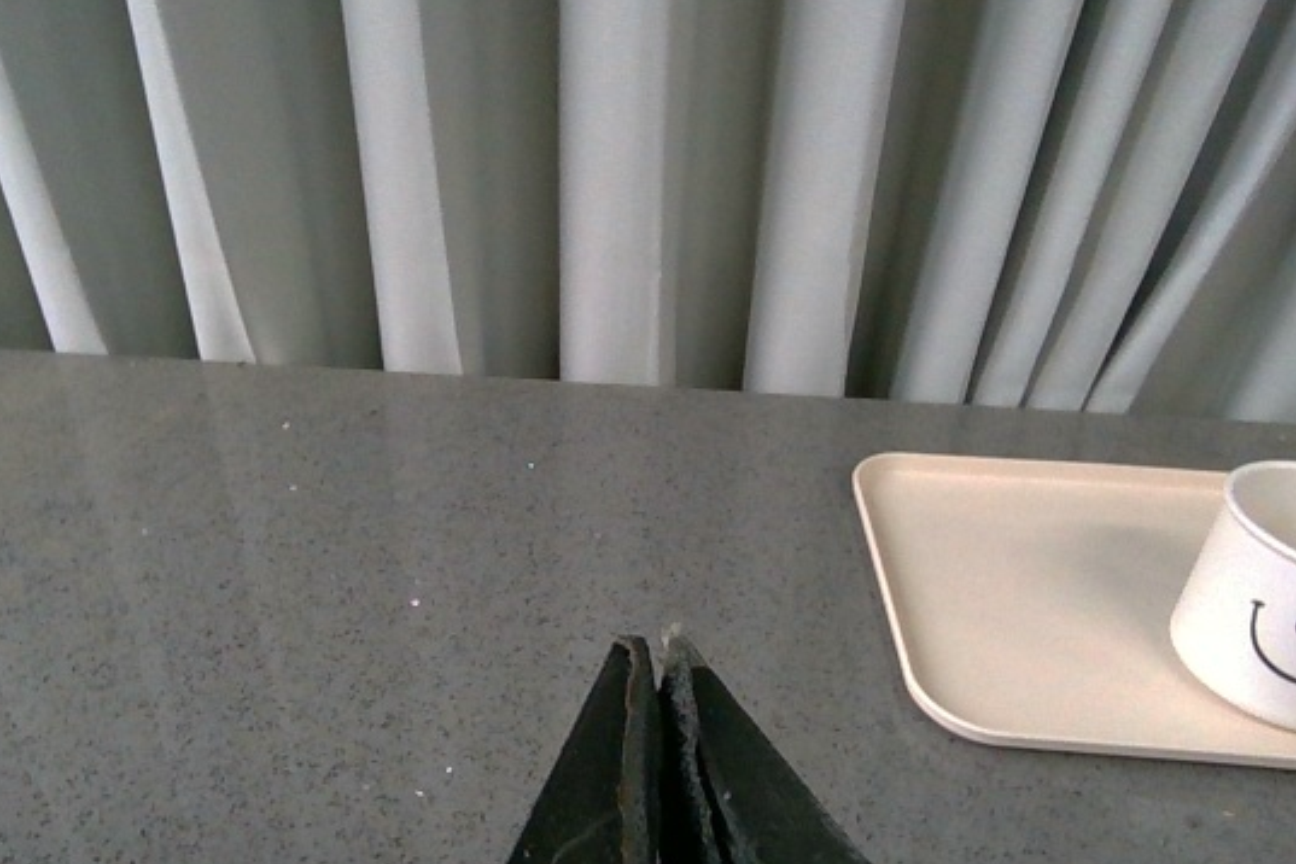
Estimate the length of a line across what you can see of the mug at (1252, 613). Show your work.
Actual size ≈ 10.7 cm
Edges: (1252, 464), (1252, 713)
Apparent size = 713 − 464 = 249 px
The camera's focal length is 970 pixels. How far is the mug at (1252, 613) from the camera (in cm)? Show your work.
Distance = focal length × actual size ÷ apparent size = 970 × 10.7 ÷ 249 = 41.7 cm
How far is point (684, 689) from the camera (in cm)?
8.8
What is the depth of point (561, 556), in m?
0.51
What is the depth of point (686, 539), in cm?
52.1
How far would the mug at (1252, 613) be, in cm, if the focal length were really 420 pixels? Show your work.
Distance = focal length × actual size ÷ apparent size = 420 × 10.7 ÷ 249 = 18.0 cm
